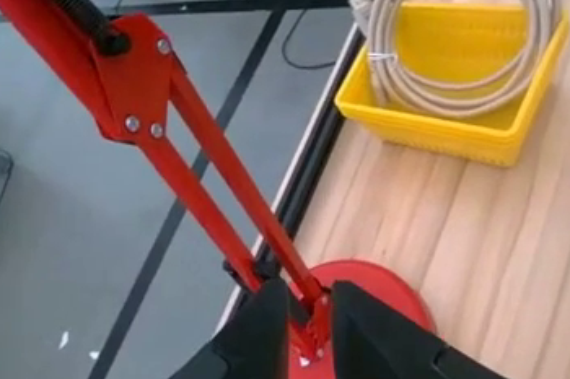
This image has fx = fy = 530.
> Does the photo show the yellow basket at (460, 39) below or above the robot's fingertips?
above
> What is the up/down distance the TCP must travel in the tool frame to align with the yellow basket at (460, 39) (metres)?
up: 0.044 meters
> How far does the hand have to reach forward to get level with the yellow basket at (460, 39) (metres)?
0.377 meters
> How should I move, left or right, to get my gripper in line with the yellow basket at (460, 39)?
right
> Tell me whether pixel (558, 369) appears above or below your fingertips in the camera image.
below
